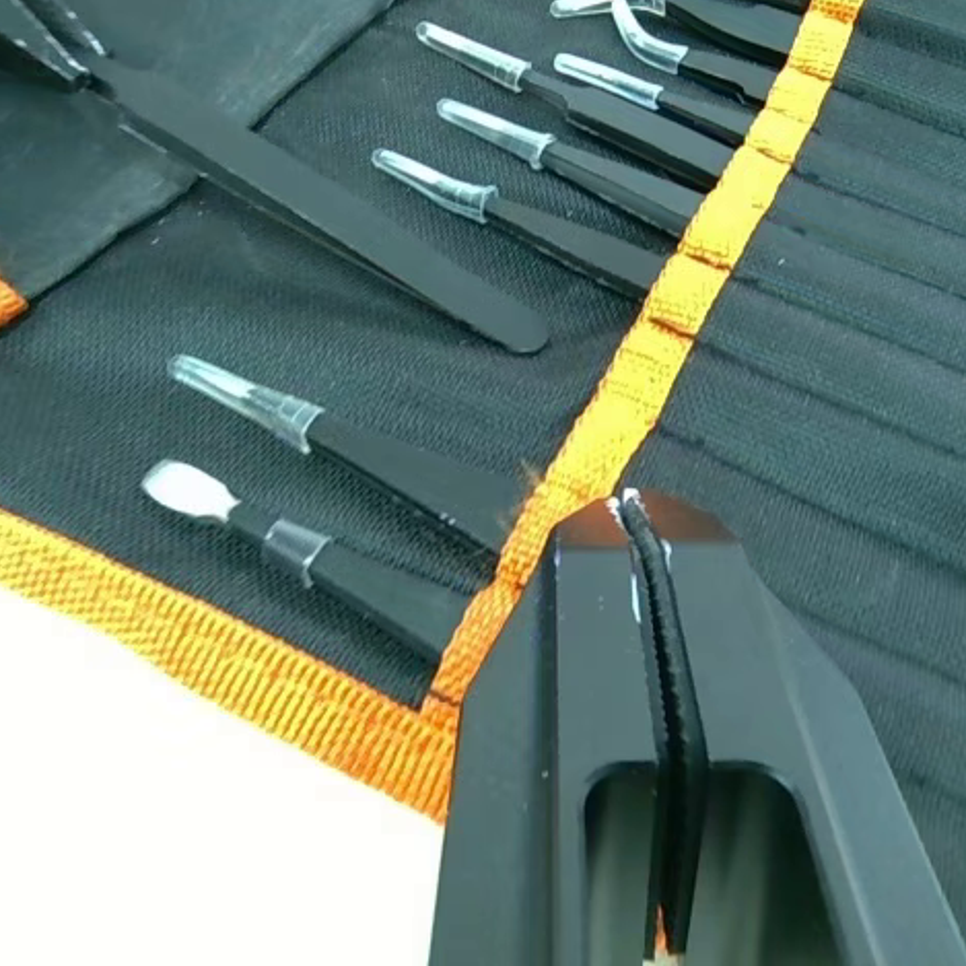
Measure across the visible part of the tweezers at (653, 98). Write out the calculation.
Actual size ~ 4.2 cm
Edges: (554, 66), (748, 130)
Size in pixels = sqrt((748 - 554)**2 + (130 - 66)**2) = 204 px
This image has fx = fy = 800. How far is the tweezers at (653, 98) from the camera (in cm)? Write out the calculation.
Distance = focal length * actual size / size in pixels = 800 * 4.2 / 204 = 16.5 cm
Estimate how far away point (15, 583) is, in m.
0.103
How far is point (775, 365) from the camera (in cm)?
12.8
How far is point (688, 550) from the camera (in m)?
0.078
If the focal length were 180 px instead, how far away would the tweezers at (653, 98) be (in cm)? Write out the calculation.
Distance = focal length * actual size / size in pixels = 180 * 4.2 / 204 = 3.7 cm
